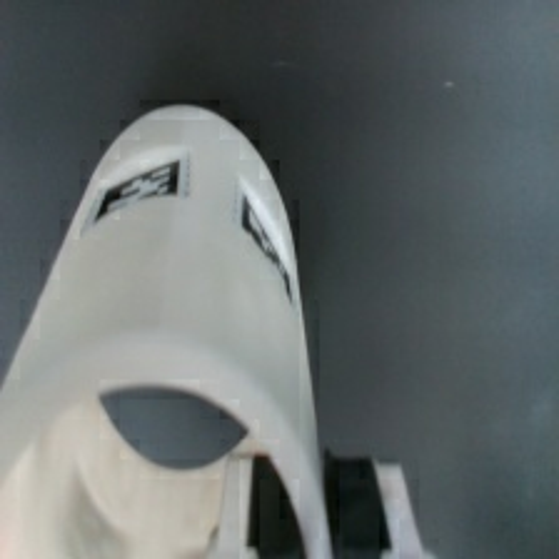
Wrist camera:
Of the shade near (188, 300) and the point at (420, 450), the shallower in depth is the shade near (188, 300).
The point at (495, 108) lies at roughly 6 inches from the camera.
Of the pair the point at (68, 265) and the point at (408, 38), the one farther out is the point at (408, 38).
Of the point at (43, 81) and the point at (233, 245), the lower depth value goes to the point at (233, 245).
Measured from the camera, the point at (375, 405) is 7 inches away.
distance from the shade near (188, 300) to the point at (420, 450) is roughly 6 inches
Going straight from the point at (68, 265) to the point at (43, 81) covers 4 inches.
